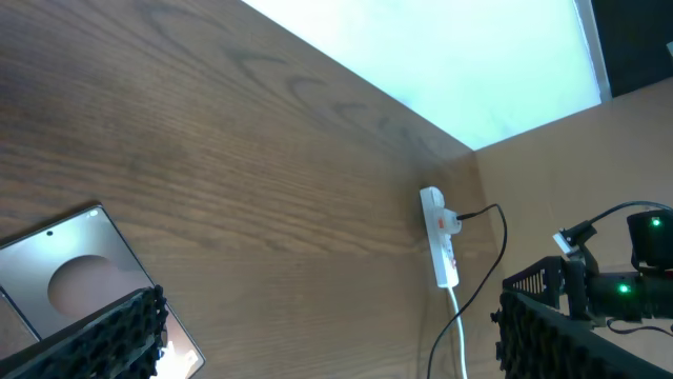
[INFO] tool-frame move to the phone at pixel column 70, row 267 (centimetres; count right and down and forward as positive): [-19.8, 8.9, 12.8]
